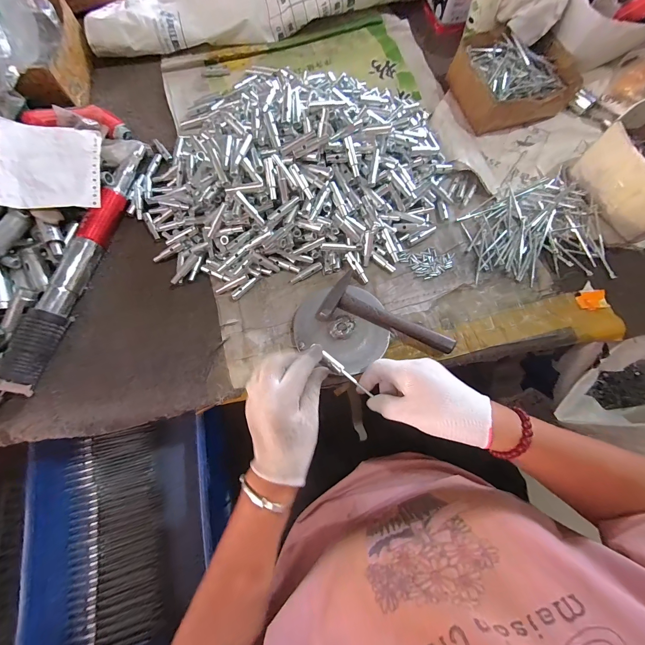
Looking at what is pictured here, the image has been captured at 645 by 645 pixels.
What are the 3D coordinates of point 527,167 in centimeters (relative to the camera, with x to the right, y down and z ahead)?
(34.7, -26.3, 49.8)

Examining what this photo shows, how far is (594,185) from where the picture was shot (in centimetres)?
45.8

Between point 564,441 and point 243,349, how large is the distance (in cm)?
37.2

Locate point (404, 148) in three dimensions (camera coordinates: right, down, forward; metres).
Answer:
(0.121, -0.259, 0.437)

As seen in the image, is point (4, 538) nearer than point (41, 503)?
No

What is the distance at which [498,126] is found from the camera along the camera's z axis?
500 millimetres

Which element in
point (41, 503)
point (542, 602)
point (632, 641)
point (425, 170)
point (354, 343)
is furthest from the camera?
point (41, 503)

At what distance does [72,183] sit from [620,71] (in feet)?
2.968

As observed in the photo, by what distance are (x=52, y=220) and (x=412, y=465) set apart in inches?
24.25

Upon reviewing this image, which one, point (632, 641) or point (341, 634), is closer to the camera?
point (632, 641)

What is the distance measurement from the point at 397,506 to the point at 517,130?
642 mm

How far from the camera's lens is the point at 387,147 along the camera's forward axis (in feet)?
1.422

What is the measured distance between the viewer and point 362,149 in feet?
1.355

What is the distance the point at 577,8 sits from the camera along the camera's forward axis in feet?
1.513

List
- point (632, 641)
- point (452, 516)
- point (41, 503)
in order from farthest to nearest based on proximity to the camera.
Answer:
point (41, 503) > point (452, 516) > point (632, 641)

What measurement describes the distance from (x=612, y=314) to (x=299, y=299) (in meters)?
0.435

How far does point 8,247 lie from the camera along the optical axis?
0.395 metres

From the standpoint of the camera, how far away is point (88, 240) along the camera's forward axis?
414 mm

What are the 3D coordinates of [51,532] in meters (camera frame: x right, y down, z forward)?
(-0.463, 0.359, 0.502)

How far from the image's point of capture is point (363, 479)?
1.365 feet

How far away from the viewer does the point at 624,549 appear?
0.256 meters

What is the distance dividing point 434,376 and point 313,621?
239 millimetres
